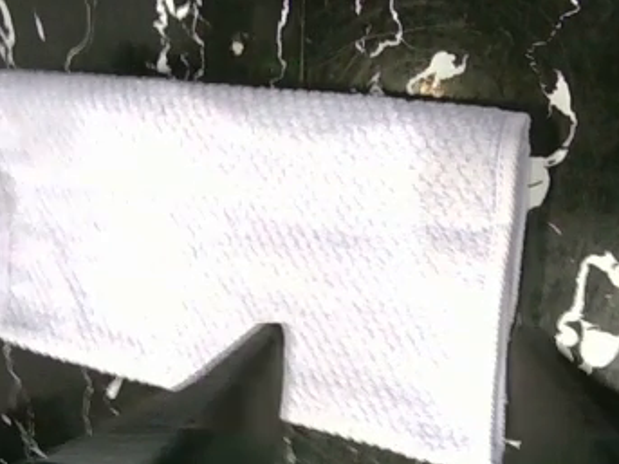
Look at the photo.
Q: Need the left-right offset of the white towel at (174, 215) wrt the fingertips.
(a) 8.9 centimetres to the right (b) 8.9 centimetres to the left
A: b
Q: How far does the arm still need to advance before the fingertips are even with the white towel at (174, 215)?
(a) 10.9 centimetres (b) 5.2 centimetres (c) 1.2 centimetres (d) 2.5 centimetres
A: a
